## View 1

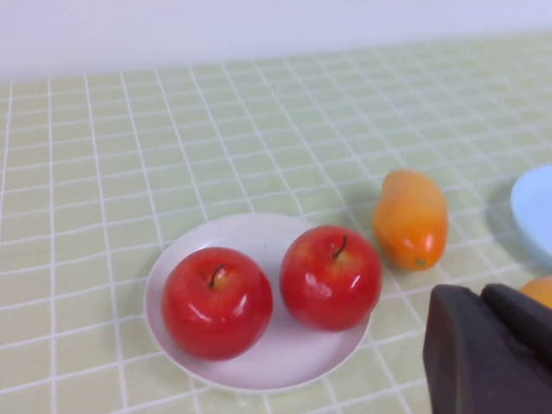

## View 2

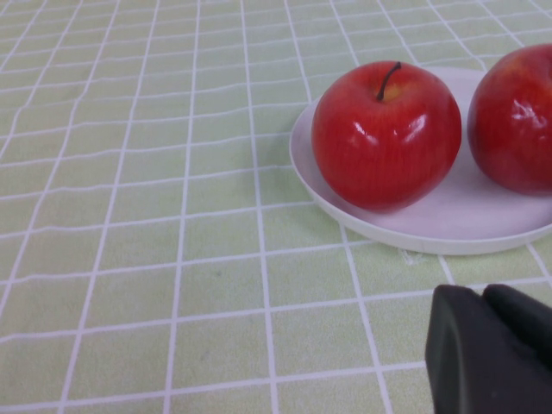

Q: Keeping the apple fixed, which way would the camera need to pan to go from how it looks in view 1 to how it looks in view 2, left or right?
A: left
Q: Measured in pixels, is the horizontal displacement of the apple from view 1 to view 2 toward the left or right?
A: right
